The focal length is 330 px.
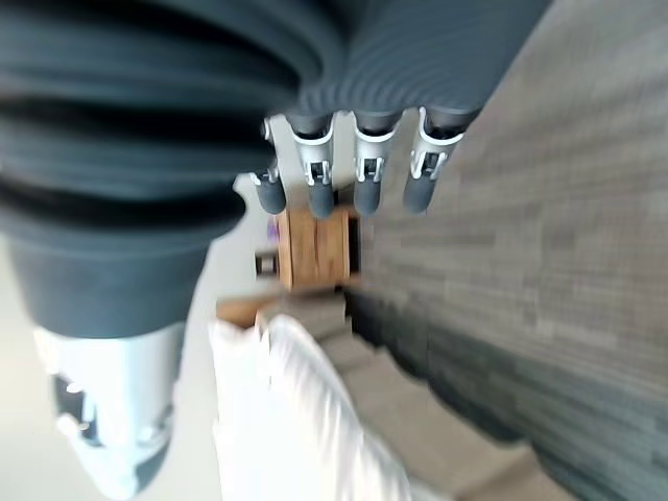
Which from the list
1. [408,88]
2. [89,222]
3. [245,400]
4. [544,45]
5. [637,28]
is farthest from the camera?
[245,400]

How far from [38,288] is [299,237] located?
53.09 inches

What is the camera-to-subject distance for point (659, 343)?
0.53 m

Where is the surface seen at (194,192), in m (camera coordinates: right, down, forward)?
(-0.025, -0.015, 0.066)

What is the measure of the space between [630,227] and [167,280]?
0.73 m

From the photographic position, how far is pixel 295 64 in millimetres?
61

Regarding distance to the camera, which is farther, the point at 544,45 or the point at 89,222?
the point at 544,45

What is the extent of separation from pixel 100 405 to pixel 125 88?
3.33 inches

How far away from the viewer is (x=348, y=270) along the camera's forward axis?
151.6cm

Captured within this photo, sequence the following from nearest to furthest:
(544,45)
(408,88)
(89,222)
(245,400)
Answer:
(89,222)
(408,88)
(544,45)
(245,400)

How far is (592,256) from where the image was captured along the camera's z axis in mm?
609

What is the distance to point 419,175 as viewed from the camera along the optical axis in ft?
0.48

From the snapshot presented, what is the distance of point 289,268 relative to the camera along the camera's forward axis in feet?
4.64

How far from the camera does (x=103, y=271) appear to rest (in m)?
0.07

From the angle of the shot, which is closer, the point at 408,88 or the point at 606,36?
the point at 408,88

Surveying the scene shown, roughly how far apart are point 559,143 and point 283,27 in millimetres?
768

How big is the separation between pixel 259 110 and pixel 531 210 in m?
0.80

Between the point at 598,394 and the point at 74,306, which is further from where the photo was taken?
the point at 598,394

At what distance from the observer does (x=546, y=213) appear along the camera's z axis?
2.232ft

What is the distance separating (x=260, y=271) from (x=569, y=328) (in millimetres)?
1249

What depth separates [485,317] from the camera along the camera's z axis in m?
0.87

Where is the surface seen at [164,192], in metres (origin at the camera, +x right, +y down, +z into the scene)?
(-0.029, -0.014, 0.062)

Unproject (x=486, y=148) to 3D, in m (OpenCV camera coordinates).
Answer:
(0.401, -0.281, 0.786)
